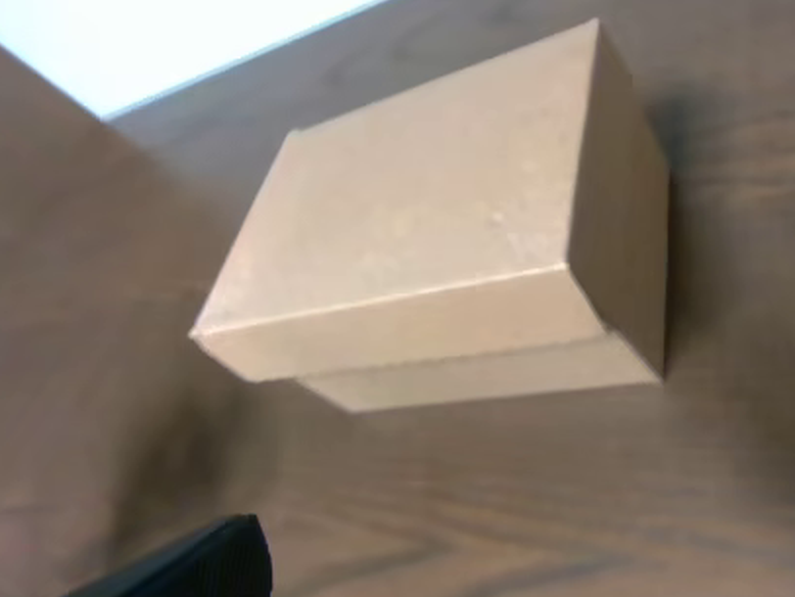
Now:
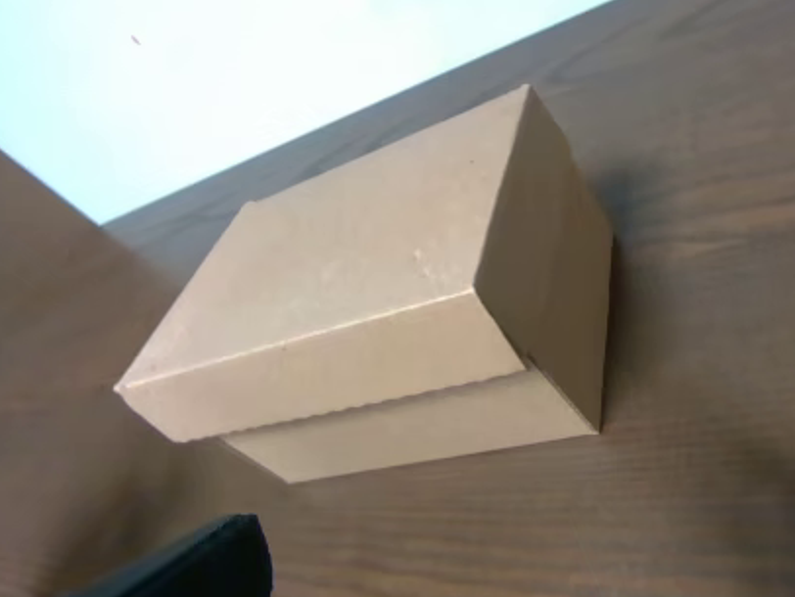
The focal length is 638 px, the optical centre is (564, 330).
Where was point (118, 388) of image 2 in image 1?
[194, 334]
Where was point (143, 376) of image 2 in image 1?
[219, 323]
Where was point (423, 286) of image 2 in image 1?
[510, 255]
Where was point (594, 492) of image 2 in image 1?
[659, 439]
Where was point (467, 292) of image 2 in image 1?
[558, 267]
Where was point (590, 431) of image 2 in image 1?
[654, 379]
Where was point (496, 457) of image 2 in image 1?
[559, 398]
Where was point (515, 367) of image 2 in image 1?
[597, 331]
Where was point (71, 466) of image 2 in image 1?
[124, 381]
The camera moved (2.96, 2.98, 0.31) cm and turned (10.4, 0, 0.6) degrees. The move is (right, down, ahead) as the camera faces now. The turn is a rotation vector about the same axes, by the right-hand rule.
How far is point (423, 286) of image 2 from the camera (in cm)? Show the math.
In image 1: (510, 255)
Lens distortion: small
With the camera's turn undone = (510, 255) rotated by (-10.4, 0, -0.6) degrees = (510, 372)
Shift in x = 510 − 423 = 87 px
Pixels from centre = 510 − 564 = -54 px
Depth = (focal length × move right − pixels from centre × move ahead) / shift = (638 × 2.96 − (-54) × 0.31) / 87 = (1888.48 − (-16.74)) / 87 = 1905.22 / 87 = 21.9 cm
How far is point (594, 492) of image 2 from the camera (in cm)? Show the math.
In image 1: (659, 439)
Lens distortion: small
With the camera's turn undone = (659, 439) rotated by (-10.4, 0, -0.6) degrees = (666, 562)
Shift in x = 666 − 594 = 72 px
Pixels from centre = 666 − 564 = 102 px
Depth = (focal length × move right − pixels from centre × move ahead) / shift = (638 × 2.96 − 102 × 0.31) / 72 = (1888.48 − 31.62) / 72 = 1856.86 / 72 = 25.8 cm
